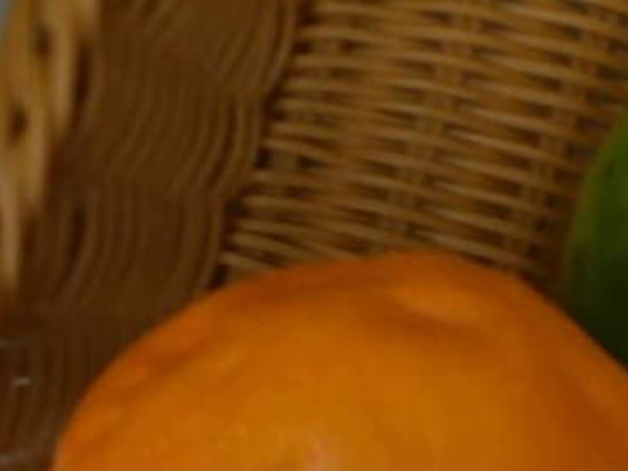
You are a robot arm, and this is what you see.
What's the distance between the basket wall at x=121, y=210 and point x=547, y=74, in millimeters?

approx 81mm

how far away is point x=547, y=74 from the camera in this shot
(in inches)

Maybe 7.5in.

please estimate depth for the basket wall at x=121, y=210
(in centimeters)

17.4cm.

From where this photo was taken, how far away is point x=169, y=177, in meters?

Estimated at 0.182m.

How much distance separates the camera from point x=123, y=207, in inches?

Close to 6.8in.

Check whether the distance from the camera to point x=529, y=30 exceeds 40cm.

no

